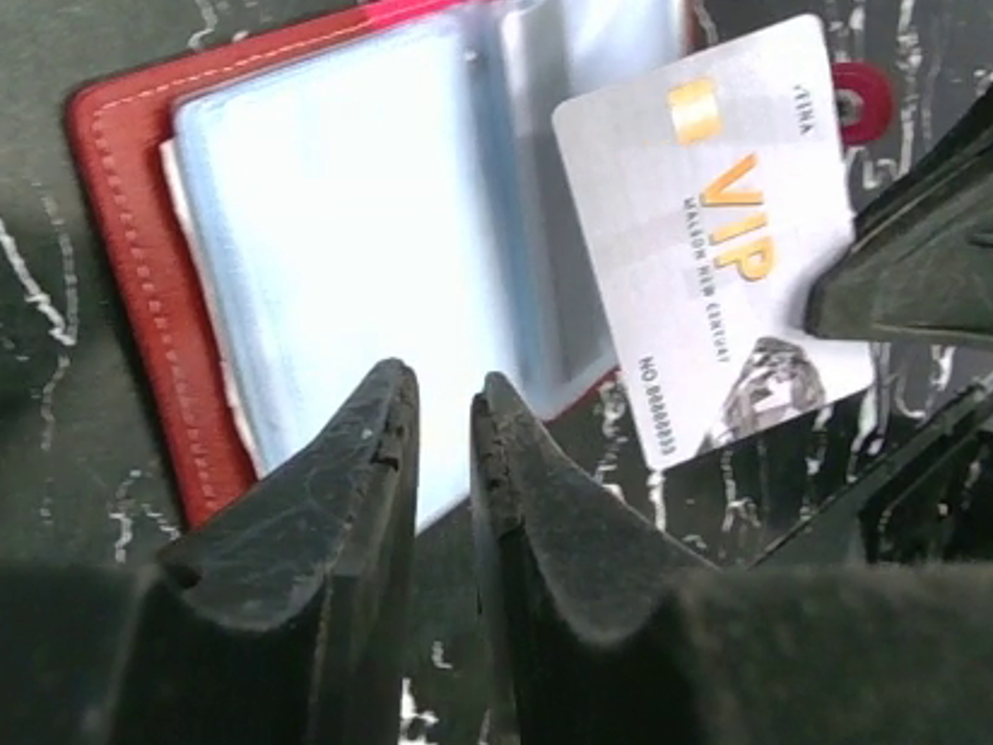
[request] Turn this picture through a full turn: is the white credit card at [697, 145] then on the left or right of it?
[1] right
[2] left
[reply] 1
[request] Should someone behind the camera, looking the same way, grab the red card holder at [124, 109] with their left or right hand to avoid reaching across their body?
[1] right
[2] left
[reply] 2
